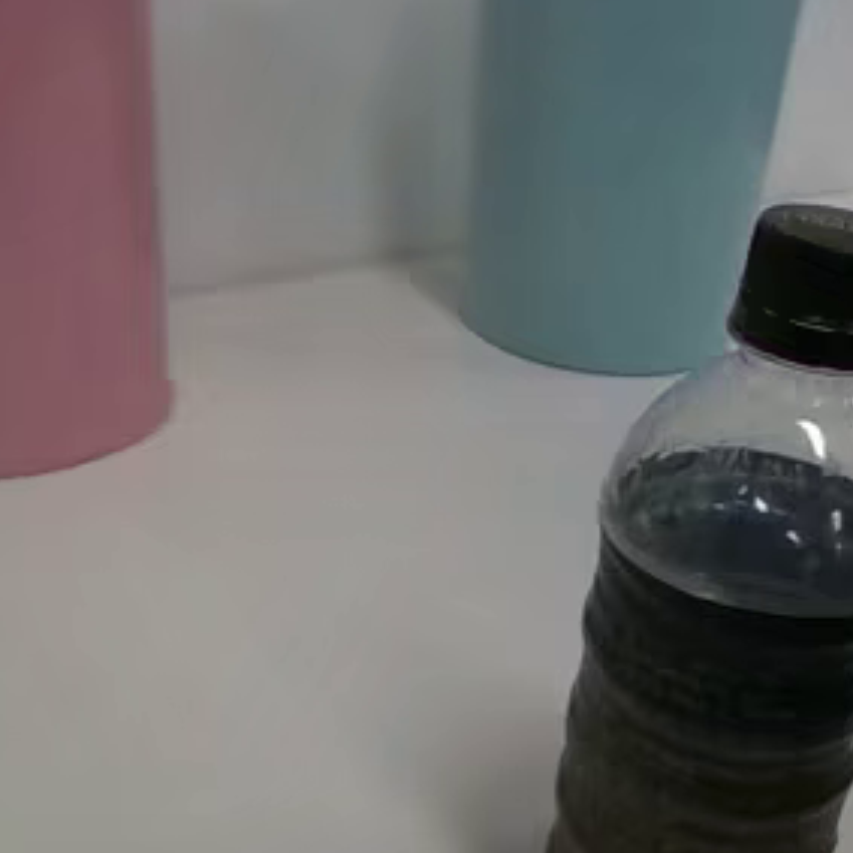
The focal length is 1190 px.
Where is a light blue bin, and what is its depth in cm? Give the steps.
Location: (631, 67)
Edge pixels: (477, 100), (771, 133)
Size in the image = √((771 − 477)² + (133 − 100)²) = 296 px
True size ≈ 14.3 cm
Depth = focal length × true size ÷ size in the image = 1190 × 14.3 ÷ 296 = 57.5 cm
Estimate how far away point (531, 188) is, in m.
0.567
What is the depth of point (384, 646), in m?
0.395
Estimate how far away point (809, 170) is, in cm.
89.9
